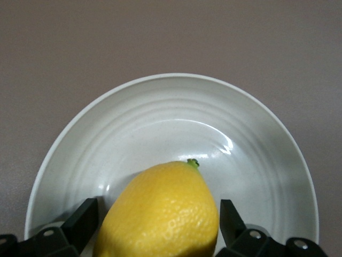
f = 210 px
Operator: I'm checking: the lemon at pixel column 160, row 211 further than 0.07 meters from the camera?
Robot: yes
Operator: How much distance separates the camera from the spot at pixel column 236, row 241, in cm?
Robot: 9.7 centimeters
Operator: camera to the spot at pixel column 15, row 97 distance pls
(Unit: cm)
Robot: 15.4 centimeters
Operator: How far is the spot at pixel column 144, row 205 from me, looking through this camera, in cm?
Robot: 10.6 centimeters
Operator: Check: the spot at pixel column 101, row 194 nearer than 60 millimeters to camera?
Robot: no
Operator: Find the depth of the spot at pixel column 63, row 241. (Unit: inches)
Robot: 3.8 inches
